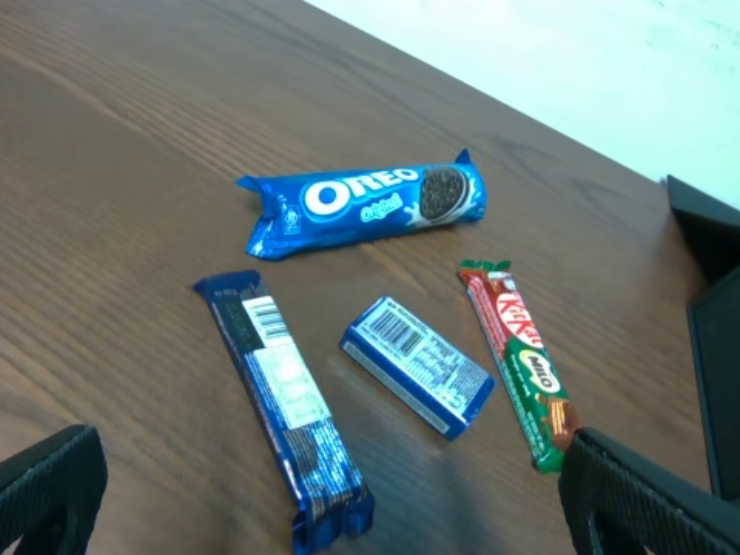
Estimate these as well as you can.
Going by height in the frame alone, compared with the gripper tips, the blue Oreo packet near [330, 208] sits higher.
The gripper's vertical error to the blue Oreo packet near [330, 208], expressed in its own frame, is 0.022 meters down.
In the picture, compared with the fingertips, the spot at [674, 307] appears higher.
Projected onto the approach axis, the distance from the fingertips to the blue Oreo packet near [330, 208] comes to 0.214 meters.
